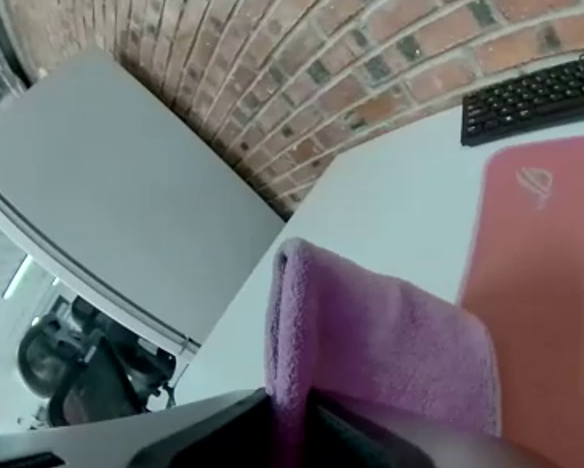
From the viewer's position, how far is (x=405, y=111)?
0.403 metres

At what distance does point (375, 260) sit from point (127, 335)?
5.770 ft

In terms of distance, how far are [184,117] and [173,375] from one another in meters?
1.622

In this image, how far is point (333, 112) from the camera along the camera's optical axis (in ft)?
1.610

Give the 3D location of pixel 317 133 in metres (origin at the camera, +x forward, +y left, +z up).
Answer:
(0.560, -0.060, 0.238)

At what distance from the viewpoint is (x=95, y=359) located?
0.594 meters

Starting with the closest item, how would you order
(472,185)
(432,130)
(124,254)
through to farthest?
1. (472,185)
2. (432,130)
3. (124,254)

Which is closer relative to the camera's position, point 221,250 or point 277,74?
point 277,74

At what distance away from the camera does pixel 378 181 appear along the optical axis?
0.345 m

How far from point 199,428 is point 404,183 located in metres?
0.318

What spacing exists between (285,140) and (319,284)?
0.594 m

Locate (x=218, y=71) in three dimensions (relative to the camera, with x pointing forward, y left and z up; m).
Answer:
(0.542, 0.178, 0.408)

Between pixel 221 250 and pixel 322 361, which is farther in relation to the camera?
pixel 221 250

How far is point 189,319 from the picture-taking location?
61.8 centimetres

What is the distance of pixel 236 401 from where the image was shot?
7.9 cm

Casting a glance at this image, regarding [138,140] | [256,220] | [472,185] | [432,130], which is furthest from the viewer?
[256,220]

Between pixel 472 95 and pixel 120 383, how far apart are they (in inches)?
50.49

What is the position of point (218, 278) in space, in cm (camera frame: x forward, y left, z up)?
(68.4, 21.8, -12.8)

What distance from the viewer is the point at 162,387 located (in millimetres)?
1425

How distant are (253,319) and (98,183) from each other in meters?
0.550

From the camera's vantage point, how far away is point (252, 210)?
772mm

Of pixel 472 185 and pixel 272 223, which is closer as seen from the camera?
pixel 472 185

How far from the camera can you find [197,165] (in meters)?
0.683
